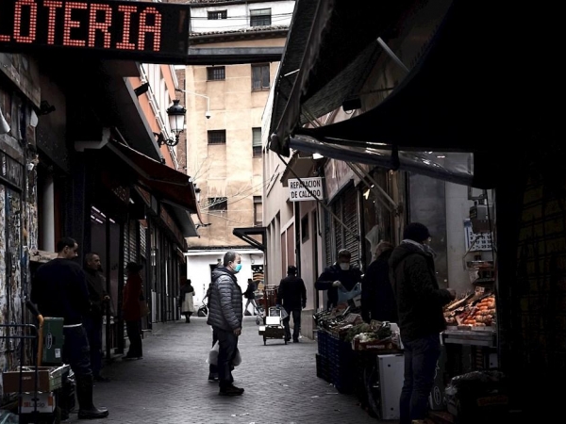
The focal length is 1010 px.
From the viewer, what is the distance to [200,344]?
23.6 m

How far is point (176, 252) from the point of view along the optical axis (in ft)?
159

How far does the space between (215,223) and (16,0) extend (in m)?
49.8

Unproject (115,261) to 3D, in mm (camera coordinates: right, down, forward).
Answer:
(-3534, 1046, 21213)

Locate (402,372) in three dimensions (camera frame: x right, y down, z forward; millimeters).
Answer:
(1182, 1595, 10065)

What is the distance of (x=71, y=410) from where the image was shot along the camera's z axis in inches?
408

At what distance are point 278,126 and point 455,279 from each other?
15.0 feet

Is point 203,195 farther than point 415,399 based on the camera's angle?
Yes

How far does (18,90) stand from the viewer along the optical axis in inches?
451

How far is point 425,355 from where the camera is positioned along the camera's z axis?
822cm

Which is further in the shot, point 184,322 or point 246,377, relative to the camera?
point 184,322

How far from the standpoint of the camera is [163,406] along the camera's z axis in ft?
37.6

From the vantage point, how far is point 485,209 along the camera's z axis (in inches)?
437

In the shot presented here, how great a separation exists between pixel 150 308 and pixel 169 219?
8.54 m

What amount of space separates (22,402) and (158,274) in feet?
89.3

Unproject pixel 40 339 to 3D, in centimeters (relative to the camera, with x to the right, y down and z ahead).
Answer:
(-206, 108, 849)

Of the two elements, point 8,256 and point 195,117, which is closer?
point 8,256

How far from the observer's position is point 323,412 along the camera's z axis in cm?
1091

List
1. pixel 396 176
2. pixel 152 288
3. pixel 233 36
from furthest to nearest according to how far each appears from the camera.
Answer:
1. pixel 233 36
2. pixel 152 288
3. pixel 396 176

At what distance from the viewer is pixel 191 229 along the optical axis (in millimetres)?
47374

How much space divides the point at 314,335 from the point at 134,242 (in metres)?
5.49

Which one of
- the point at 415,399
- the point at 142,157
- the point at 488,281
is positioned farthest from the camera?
the point at 142,157

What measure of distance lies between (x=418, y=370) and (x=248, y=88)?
4606 cm
